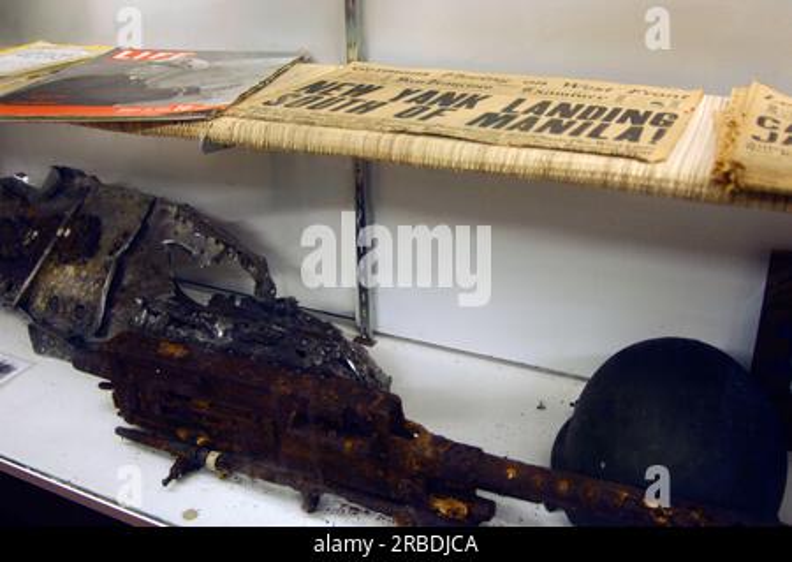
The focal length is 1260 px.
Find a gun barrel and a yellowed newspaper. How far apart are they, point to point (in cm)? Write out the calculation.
Gun barrel: pixel (597, 495), depth ~ 117.5 cm
Yellowed newspaper: pixel (486, 110), depth ~ 119.9 cm
Gap in the image plane ~ 37.7 cm
Depth gap = 119.9 - 117.5 = 2.4 cm
Straight-line distance = sqrt(gap in the image plane**2 + depth gap**2) = sqrt(37.7**2 + 2.4**2) = 37.8 cm
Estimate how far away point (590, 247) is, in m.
1.411
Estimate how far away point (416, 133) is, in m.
1.155
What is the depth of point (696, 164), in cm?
106.7
